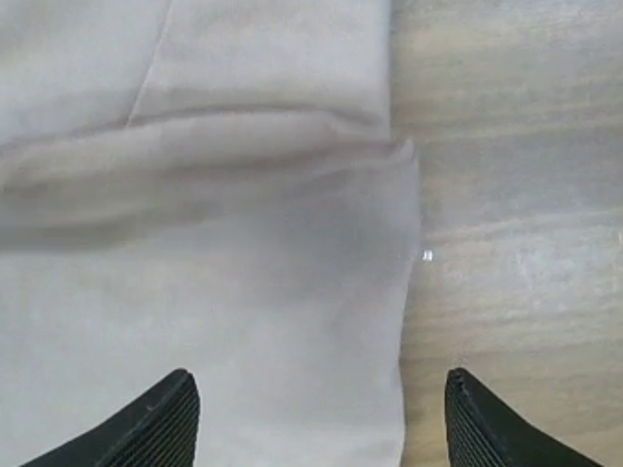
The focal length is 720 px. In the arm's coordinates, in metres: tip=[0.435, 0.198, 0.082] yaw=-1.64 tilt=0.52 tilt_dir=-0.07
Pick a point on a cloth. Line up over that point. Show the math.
Cloth: pixel (127, 34)
Where the gripper would land: (324, 283)
Gap right in the picture ≈ -0.049 m
Gap up in the picture ≈ 0.069 m
Picture right, in the arm's axes = (cos(yaw), sin(yaw)) = (cos(-1.64), sin(-1.64)) = (-0.069, -0.998)
Picture up, in the arm's axes = (-sin(yaw), cos(yaw)) = (0.998, -0.069)
Move = gap right * picture right + gap up * picture up = -0.049 * (-0.069, -0.998) + 0.069 * (0.998, -0.069) = (0.072, 0.044) m
Target = tip + move = (0.435, 0.198) + (0.072, 0.044) = (0.507, 0.242) m
Length of the move = sqrt(0.072^2 + 0.044^2) = 0.084 m
Already lined up (within 0.02 m)? 0.084 >= 0.02, so no
